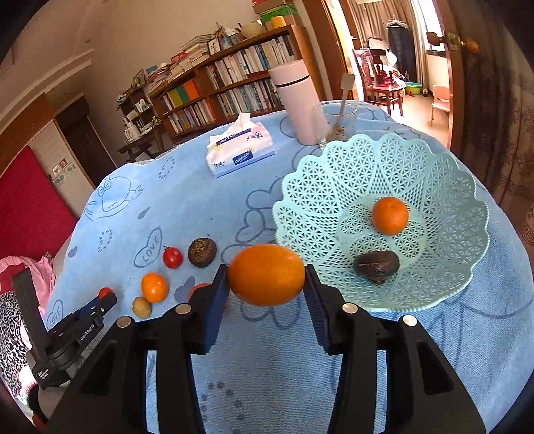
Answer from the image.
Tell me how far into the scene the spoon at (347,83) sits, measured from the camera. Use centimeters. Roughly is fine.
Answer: 28 centimeters
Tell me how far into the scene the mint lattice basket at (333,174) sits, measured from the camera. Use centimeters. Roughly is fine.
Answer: 24 centimeters
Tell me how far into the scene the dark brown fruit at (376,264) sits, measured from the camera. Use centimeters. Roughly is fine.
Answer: 14 centimeters
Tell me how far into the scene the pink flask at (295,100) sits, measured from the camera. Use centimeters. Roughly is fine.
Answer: 30 centimeters
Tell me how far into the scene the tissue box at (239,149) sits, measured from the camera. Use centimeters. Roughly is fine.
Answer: 36 centimeters
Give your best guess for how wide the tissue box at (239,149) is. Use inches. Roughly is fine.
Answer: 5 inches
